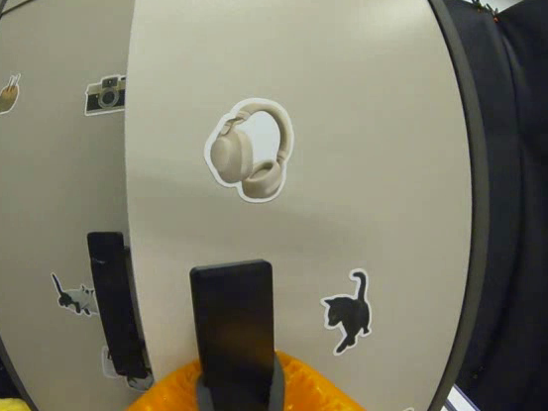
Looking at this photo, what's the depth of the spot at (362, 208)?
Looks like 155 mm.
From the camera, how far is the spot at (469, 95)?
It's 168 mm away.
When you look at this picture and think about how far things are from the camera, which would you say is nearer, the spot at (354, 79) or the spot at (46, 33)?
The spot at (354, 79) is closer.
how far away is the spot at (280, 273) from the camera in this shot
It's 144 mm away.
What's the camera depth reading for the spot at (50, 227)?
That's 194 mm.
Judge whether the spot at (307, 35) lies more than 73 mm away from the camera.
Yep
